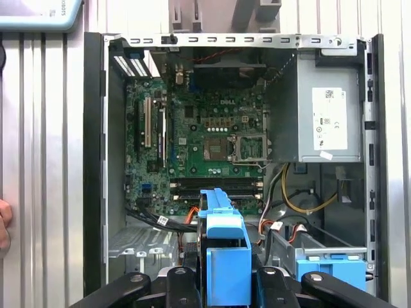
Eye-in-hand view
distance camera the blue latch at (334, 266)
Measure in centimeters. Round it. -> 30
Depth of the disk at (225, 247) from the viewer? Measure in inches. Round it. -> 5
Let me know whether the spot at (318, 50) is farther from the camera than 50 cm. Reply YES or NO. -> NO
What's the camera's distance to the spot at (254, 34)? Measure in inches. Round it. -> 12
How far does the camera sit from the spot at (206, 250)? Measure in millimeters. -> 123
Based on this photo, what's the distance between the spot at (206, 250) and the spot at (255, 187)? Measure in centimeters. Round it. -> 33
